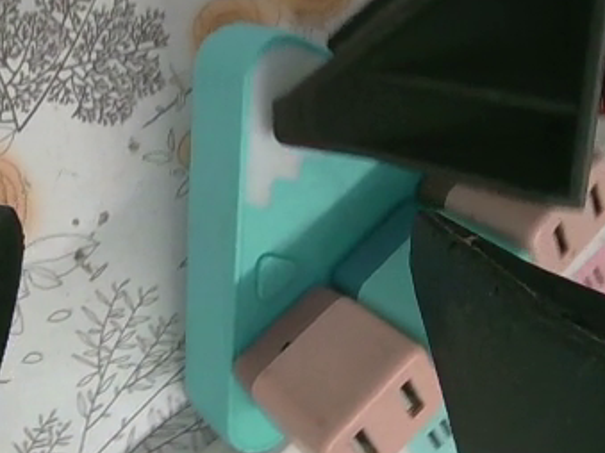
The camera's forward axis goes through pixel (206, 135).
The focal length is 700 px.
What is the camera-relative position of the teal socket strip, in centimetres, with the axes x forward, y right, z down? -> (20.3, 0.5, 2.6)
